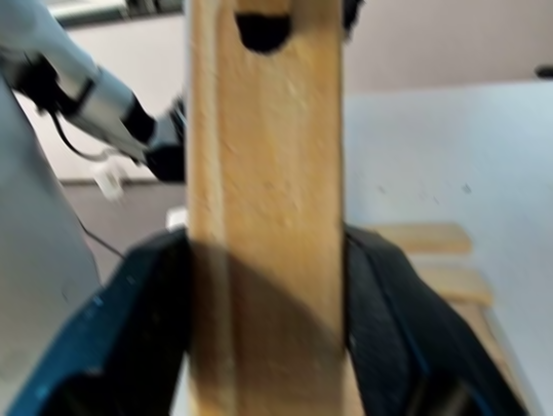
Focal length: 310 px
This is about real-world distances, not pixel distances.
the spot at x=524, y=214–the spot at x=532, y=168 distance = 122 millimetres
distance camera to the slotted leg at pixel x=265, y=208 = 80 millimetres
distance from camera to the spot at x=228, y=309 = 79 millimetres
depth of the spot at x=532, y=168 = 471 millimetres
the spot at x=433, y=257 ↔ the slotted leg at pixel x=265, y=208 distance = 334 millimetres
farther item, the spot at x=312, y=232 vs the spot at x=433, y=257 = The spot at x=433, y=257
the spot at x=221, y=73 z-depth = 80 millimetres
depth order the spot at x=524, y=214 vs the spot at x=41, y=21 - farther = The spot at x=524, y=214
